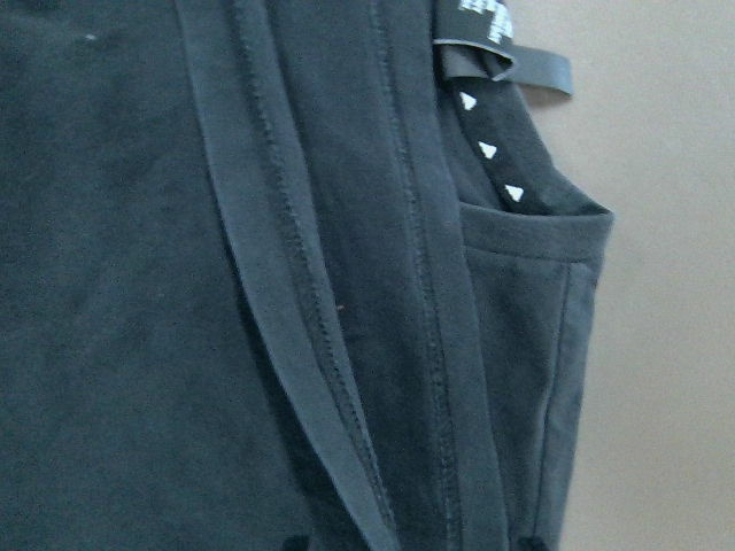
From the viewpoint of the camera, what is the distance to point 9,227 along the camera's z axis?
16.7 cm

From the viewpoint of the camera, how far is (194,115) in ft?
0.586

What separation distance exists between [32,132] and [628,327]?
8.71 inches

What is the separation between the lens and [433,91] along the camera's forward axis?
19.3 centimetres

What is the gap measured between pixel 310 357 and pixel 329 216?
48 mm

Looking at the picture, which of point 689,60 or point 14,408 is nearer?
point 14,408

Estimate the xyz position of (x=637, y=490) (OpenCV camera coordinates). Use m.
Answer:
(0.100, 0.081, 0.198)

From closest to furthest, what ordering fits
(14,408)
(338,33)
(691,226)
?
1. (14,408)
2. (338,33)
3. (691,226)

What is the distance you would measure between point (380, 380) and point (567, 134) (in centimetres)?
12.1

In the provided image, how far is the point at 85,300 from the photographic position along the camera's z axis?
0.167 m

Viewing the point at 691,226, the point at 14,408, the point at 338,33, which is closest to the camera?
the point at 14,408

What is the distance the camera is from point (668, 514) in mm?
198

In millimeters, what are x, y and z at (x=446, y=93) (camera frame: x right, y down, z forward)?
(29, -68, 200)

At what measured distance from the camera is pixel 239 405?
0.171 meters

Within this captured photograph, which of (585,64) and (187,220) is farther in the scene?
(585,64)

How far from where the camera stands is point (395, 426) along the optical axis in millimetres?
179

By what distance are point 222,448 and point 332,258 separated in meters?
0.070

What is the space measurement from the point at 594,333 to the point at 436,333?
0.065m

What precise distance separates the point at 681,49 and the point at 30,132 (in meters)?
0.250

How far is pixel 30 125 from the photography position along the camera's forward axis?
17.1cm

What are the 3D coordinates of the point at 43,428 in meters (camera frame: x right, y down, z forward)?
(-0.099, 0.047, 0.161)

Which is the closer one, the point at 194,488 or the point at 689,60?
the point at 194,488

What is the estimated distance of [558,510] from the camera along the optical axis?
18.6 cm
